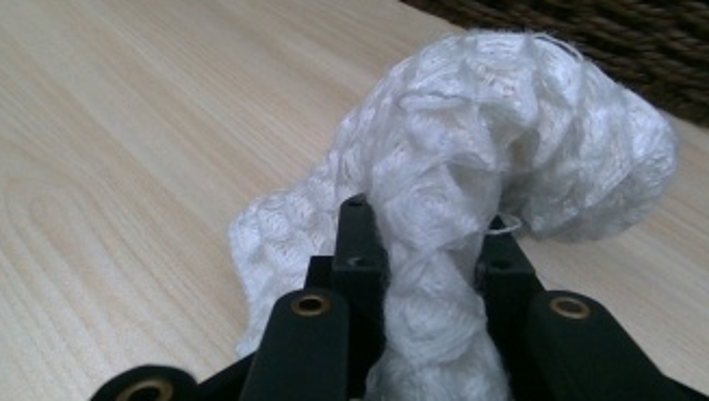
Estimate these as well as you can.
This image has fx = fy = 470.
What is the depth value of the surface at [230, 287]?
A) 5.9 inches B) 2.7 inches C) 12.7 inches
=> A)
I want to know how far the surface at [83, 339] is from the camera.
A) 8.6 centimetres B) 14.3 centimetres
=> B)
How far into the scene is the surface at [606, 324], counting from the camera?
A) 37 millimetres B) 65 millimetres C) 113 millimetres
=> B)
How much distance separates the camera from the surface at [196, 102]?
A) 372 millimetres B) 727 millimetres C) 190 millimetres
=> C)
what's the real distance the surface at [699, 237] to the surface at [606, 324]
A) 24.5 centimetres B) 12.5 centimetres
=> B)
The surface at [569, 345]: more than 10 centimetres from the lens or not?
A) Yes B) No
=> B)
